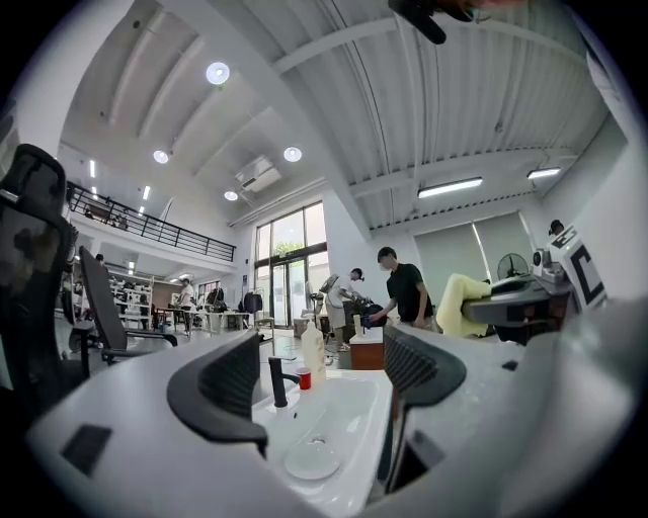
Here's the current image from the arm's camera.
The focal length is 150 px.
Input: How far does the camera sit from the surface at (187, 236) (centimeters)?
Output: 442.0 centimeters
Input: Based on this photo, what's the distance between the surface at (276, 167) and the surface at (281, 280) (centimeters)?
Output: 402.2 centimeters
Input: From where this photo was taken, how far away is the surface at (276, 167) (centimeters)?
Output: 474.0 centimeters
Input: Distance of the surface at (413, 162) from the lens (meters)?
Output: 1.915 meters
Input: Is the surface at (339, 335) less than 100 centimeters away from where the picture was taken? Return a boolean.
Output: False
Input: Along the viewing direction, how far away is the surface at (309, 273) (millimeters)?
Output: 5040 millimeters
